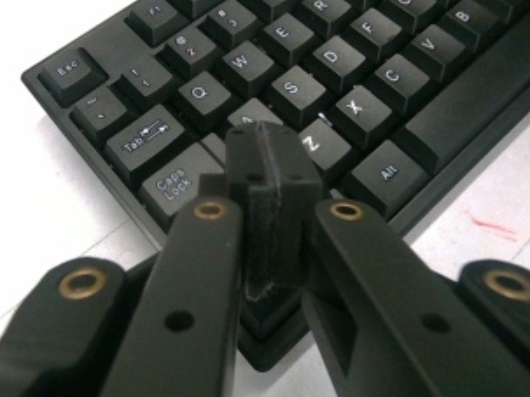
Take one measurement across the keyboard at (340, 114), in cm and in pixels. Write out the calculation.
Physical span ≈ 15.6 cm
Edge pixels: (49, 114), (523, 114)
Span in the image = 523 - 49 = 474 px
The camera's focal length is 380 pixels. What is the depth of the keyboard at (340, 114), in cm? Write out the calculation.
Distance = focal length · physical span / span in the image = 380 · 15.6 / 474 = 12.5 cm
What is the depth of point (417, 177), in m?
0.110
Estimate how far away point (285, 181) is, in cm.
7.3
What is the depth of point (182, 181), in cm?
11.2
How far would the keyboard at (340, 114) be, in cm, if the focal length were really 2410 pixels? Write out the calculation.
Distance = focal length · physical span / span in the image = 2410 · 15.6 / 474 = 79.3 cm
